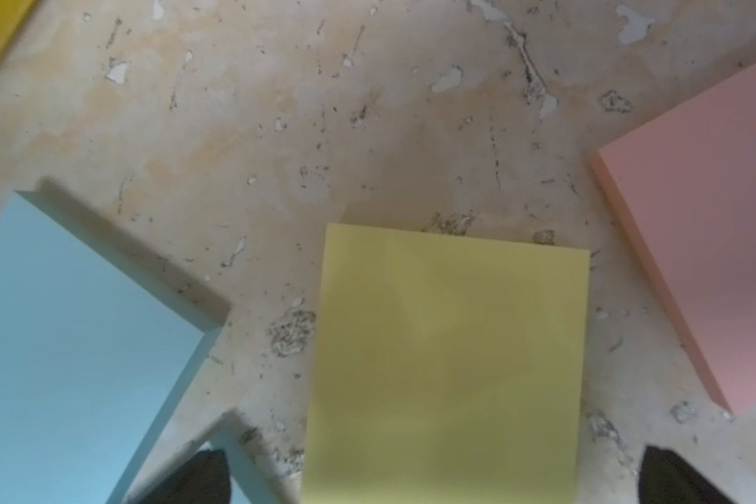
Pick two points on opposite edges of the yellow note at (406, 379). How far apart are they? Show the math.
Physical size ≈ 7.0 cm
Opposite edges: (314, 370), (579, 397)
Size in pixels = √((579 − 314)² + (397 − 370)²) = 266 px
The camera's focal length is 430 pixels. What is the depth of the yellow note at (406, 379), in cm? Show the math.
Depth = focal length × physical size / size in pixels = 430 × 7.0 / 266 = 11.3 cm
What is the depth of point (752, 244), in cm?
11.9
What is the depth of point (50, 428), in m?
0.13
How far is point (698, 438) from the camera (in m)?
0.13
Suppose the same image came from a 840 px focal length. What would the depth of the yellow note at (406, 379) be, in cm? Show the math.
Depth = focal length × physical size / size in pixels = 840 × 7.0 / 266 = 22.1 cm
